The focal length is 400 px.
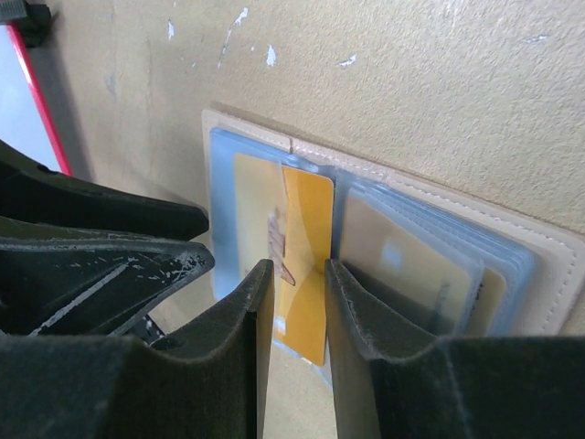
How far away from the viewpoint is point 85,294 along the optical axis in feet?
0.54

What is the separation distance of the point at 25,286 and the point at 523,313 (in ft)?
0.58

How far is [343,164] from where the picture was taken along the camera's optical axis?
14.1 centimetres

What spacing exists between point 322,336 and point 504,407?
0.15 m

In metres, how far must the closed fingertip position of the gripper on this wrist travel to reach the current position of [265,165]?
0.05

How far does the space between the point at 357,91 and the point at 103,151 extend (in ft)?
0.76

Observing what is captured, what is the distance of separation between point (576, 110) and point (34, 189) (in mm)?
208

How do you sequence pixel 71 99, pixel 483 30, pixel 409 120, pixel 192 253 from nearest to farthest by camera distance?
pixel 483 30 → pixel 409 120 → pixel 192 253 → pixel 71 99

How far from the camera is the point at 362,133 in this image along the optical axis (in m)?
0.13

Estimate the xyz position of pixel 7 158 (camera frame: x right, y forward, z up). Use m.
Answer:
(-0.128, 0.181, 0.027)

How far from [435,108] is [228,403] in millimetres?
95

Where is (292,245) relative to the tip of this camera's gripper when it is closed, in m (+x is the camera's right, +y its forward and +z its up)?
(-0.003, 0.023, 0.006)

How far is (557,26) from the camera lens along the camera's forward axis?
0.289 feet

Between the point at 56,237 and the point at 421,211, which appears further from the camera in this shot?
the point at 56,237

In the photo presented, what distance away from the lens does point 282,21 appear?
0.14m

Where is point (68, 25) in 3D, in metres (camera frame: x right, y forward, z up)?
(-0.154, 0.276, 0.133)

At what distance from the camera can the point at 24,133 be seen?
0.31 m

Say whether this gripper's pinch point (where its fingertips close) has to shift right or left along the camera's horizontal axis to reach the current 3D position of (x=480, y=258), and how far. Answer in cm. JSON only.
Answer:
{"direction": "right", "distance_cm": 5.3}

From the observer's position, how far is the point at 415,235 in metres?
0.13

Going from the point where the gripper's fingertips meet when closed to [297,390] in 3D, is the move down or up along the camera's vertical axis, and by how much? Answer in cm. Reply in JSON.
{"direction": "down", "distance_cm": 7.1}

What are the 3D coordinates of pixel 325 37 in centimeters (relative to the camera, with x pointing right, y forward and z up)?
(1.1, 13.3, 6.1)

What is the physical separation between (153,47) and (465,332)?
0.20m

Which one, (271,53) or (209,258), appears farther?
(209,258)

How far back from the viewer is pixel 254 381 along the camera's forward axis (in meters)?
0.09

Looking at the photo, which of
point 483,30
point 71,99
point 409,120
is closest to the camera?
point 483,30

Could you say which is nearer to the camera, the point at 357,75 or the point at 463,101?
the point at 463,101

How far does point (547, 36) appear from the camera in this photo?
90 millimetres
